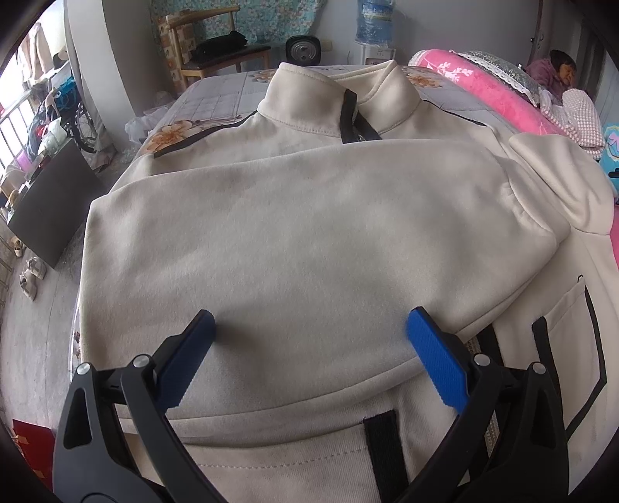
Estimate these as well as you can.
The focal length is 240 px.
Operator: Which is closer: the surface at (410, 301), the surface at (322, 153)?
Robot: That would be the surface at (410, 301).
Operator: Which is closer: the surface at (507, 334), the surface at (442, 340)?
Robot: That would be the surface at (442, 340).
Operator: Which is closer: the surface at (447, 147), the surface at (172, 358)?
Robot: That would be the surface at (172, 358).
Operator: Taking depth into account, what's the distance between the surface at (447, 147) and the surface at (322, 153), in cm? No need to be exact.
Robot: It comes to 11 centimetres.
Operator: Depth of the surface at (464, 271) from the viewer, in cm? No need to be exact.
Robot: 12 centimetres.
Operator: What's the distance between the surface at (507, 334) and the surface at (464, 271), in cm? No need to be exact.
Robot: Roughly 5 centimetres.
